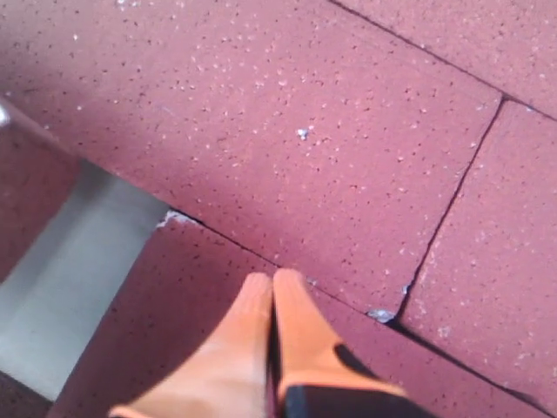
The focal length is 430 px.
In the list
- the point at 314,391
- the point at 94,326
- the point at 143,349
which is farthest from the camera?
the point at 94,326

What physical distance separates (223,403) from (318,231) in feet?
0.441

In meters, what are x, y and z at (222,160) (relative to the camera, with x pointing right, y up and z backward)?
(-0.025, 0.013, -0.195)

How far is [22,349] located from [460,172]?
0.239 m

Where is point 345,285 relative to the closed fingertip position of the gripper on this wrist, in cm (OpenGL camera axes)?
(3.1, -1.0, -7.0)

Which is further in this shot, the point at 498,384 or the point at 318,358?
the point at 498,384

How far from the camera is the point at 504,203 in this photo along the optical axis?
19.4 centimetres

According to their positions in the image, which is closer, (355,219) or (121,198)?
(355,219)

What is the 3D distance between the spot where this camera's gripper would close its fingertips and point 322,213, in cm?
7.9

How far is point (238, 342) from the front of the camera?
3.16 inches

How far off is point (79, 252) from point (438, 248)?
185 mm

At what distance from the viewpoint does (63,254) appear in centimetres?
23.5

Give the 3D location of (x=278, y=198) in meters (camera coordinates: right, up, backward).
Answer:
(0.001, -0.004, -0.194)

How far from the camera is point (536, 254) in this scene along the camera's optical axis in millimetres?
192

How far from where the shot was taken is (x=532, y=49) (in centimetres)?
20.2

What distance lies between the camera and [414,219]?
0.193m

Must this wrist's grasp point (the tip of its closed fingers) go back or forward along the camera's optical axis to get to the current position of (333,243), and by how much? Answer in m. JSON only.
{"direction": "forward", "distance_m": 0.072}

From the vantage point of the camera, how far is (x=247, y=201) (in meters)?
0.193

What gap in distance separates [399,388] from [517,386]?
5.1 centimetres

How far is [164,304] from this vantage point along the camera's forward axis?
18.7 centimetres

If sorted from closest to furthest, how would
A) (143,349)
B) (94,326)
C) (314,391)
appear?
(314,391)
(143,349)
(94,326)

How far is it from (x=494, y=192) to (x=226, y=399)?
0.171 metres

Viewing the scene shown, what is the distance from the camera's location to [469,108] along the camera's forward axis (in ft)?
0.653

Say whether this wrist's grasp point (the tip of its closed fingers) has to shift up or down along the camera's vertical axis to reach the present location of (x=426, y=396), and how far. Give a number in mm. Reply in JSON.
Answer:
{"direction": "down", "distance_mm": 56}

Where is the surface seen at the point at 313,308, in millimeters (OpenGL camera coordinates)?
(8, -26, -94)

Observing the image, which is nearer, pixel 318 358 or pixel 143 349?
pixel 318 358

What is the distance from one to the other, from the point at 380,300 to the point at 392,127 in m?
0.078
